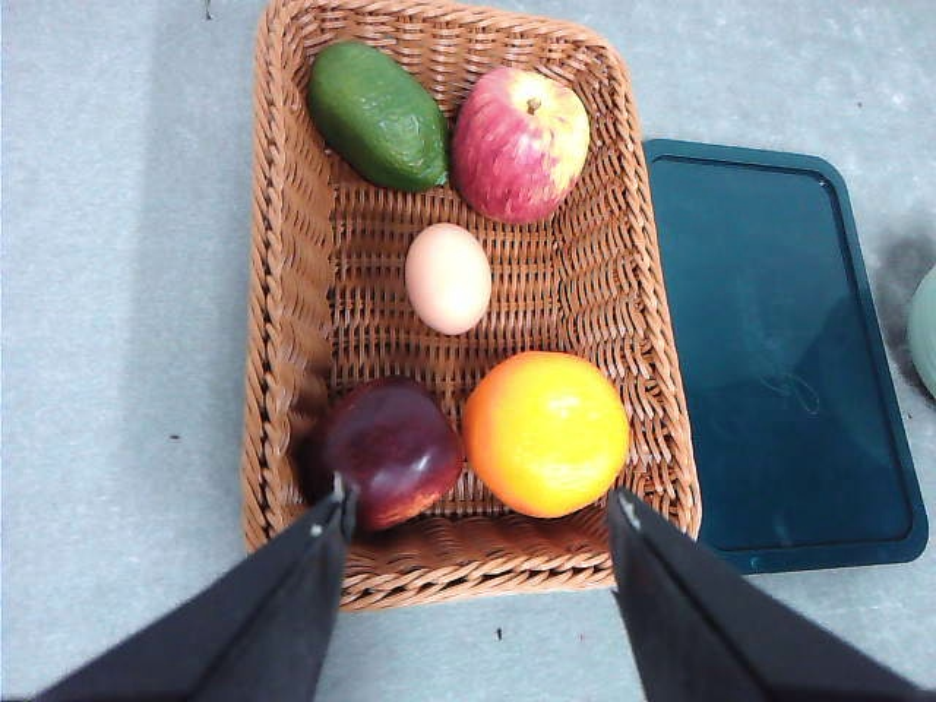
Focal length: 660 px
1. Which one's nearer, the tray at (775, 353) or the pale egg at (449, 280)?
The pale egg.
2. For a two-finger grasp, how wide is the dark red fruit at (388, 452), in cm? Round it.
7 cm.
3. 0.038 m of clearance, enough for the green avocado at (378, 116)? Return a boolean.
False
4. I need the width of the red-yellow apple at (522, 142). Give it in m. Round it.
0.07 m.
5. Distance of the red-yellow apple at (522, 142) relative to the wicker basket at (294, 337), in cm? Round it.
14 cm.
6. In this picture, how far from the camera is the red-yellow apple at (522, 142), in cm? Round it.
32 cm.
